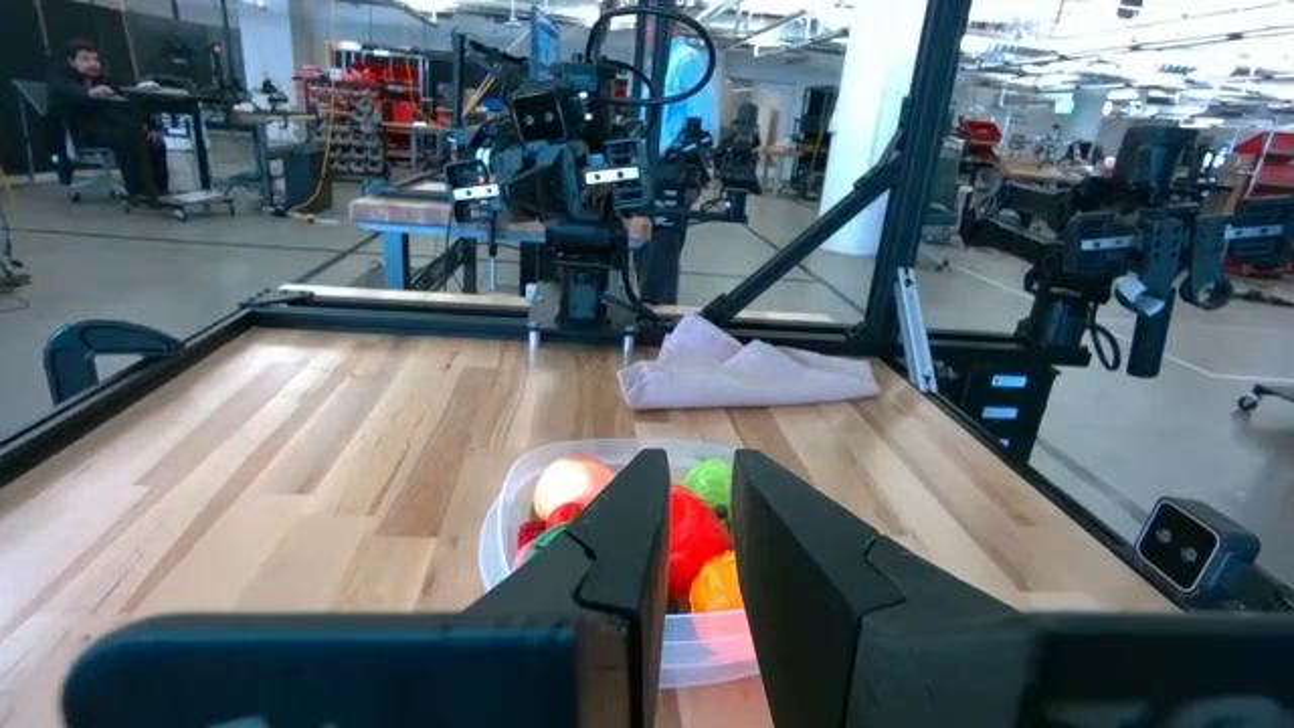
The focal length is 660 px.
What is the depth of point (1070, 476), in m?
2.154
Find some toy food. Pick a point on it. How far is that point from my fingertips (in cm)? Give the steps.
Where the fingertips would meet: pixel (713, 484), depth ≈ 11.0 cm
Toy food: pixel (577, 476), depth ≈ 37.1 cm
Forward = object depth - fingertip depth = 37.1 - 11.0 = 26.1 cm
Right of the fingertips ≈ -5.3 cm
Down from the fingertips ≈ 4.1 cm
Distance = √(forward² + right² + down²) = √(26.1² + (-5.3)² + 4.1²) = 26.9 cm
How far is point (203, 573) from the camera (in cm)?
34.9
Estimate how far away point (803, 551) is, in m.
0.072
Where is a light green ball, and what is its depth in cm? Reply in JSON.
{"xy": [708, 482], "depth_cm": 38.1}
